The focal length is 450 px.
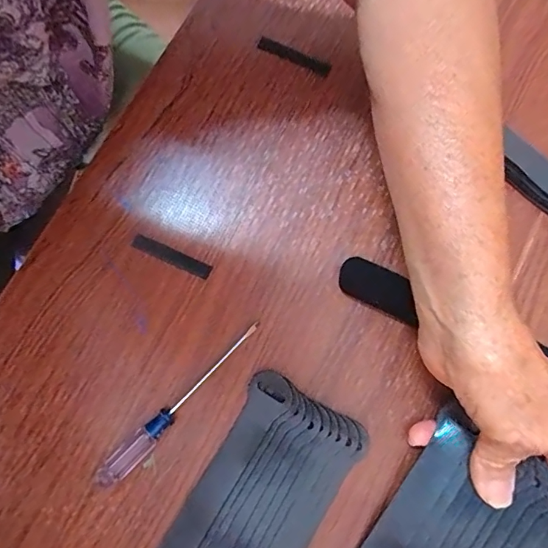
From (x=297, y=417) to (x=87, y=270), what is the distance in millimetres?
162

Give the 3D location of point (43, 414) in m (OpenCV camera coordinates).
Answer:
(-0.140, 0.086, 0.272)

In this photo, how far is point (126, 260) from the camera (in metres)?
0.29

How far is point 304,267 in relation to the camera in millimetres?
294

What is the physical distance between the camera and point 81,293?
287 mm

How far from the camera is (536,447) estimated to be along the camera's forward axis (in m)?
0.21

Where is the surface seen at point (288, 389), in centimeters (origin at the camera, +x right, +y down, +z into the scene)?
(0.9, 7.0, 26.9)

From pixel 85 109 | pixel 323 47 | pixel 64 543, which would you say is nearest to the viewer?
pixel 64 543

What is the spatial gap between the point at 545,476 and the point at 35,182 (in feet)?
1.17

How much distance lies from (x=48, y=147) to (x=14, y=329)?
12.4 centimetres

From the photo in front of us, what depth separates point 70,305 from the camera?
285 millimetres

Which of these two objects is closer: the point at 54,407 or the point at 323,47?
the point at 54,407

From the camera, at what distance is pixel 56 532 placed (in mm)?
263

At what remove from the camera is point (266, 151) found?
0.31 meters

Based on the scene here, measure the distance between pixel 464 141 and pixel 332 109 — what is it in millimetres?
123

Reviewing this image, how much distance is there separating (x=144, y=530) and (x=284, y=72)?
12.27 inches

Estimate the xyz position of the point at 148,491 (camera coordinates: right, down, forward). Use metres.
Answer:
(-0.075, 0.130, 0.266)

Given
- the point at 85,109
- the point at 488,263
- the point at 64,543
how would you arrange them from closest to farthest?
the point at 488,263
the point at 64,543
the point at 85,109

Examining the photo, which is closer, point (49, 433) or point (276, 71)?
point (49, 433)

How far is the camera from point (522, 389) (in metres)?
0.20

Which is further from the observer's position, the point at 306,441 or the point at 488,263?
the point at 306,441

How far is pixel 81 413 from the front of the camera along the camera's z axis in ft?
0.90

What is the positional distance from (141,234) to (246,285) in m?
0.08
